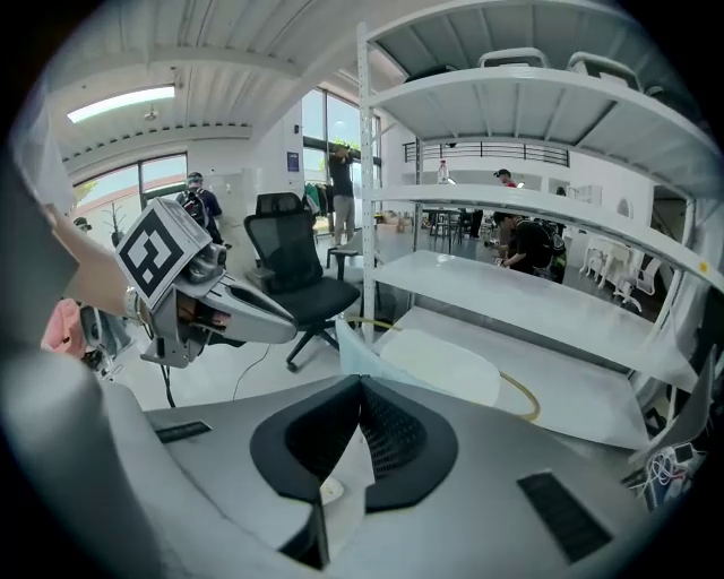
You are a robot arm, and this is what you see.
Distance to pixel (290, 179) exceeds distance to pixel (239, 158) by how much (feet)?
Answer: 2.9
Does the gap between the lens and pixel (267, 148) exceed 7 ft? Answer yes or no.
Answer: yes
I need to know: is pixel (415, 188) over 0.8 ft from the camera? Answer yes or no.
Answer: yes
